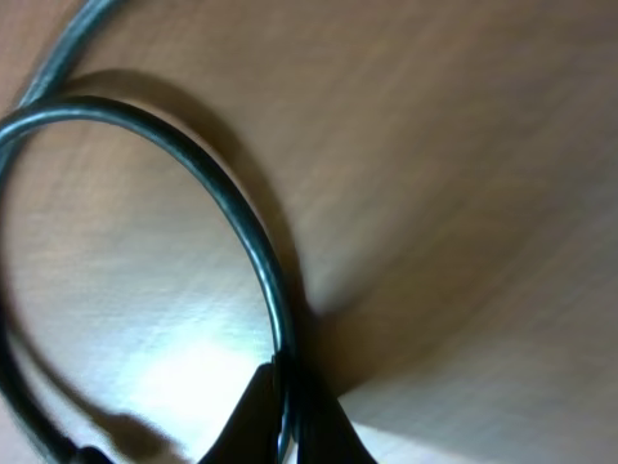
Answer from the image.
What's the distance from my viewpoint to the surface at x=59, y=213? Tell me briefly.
Around 11.3 centimeters.
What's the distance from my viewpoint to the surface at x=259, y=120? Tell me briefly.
Its depth is about 9.2 centimeters.
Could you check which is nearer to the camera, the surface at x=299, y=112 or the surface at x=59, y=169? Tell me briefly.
The nearer one is the surface at x=299, y=112.
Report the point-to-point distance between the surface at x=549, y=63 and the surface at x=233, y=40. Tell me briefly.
Estimated: 6.2 centimeters.
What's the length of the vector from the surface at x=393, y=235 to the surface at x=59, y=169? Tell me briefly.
It's about 9.0 centimeters.
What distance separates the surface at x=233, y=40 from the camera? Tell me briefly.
About 9.0 centimeters from the camera.
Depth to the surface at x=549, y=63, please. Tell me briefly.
Its depth is about 7.4 centimeters.
